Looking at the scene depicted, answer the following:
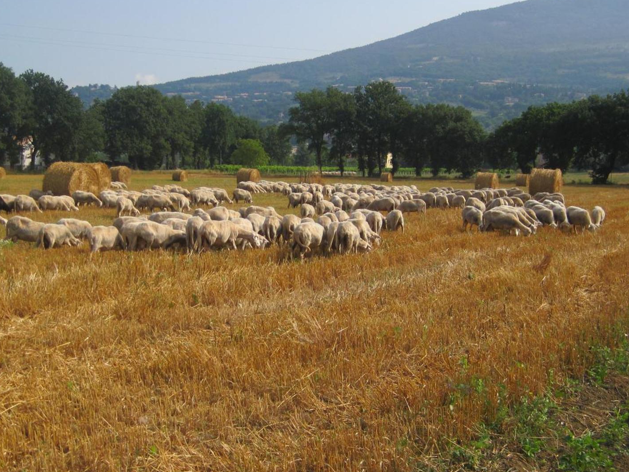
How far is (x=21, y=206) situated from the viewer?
2282cm

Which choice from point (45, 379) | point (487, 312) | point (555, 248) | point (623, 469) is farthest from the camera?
point (555, 248)

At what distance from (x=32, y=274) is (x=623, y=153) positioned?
6468 cm

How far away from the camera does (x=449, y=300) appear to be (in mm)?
9659

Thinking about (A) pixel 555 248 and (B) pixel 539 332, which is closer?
(B) pixel 539 332

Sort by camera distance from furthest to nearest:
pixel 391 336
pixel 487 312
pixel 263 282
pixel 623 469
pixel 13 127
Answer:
pixel 13 127
pixel 263 282
pixel 487 312
pixel 391 336
pixel 623 469

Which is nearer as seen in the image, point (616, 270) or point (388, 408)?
point (388, 408)

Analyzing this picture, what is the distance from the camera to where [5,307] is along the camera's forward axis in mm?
8523

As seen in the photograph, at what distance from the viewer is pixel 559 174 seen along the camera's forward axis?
3929cm

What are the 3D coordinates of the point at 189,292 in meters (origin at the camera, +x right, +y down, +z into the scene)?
(-2.04, 0.92, 9.91)

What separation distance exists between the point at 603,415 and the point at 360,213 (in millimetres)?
12080

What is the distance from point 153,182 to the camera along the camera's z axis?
49.4 m

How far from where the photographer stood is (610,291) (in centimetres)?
1057

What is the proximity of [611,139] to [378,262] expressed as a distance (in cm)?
5800

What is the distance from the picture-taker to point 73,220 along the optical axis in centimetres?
1538

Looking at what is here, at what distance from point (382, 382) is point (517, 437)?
144 centimetres

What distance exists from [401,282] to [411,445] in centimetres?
587

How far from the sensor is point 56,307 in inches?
348

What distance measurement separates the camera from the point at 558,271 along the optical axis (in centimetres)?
1200

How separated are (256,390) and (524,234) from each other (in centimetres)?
1452

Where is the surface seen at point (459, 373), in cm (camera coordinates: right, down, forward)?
(153, 146, 653)

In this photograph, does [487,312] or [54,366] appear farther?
[487,312]

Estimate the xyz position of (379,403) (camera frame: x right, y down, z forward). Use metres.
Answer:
(0.62, 1.61, 5.90)
